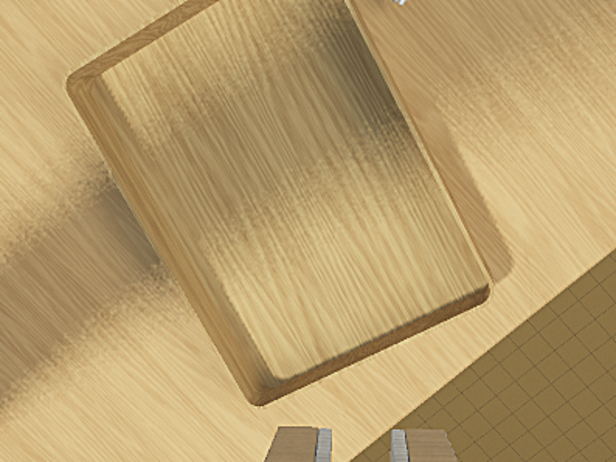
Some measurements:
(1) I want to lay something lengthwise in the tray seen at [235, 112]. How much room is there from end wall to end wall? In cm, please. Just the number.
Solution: 25.0
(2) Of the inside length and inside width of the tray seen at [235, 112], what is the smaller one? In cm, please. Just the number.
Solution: 18.3
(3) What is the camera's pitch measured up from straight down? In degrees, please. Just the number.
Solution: 15
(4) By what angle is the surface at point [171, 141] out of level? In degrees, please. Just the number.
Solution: 0
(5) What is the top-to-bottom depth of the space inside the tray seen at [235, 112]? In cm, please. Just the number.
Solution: 3.4
